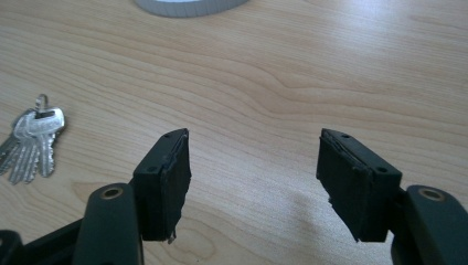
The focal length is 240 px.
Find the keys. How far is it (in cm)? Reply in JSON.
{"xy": [33, 144], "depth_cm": 17.1}
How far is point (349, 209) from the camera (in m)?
0.077
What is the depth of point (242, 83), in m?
0.182
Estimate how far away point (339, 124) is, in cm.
15.6
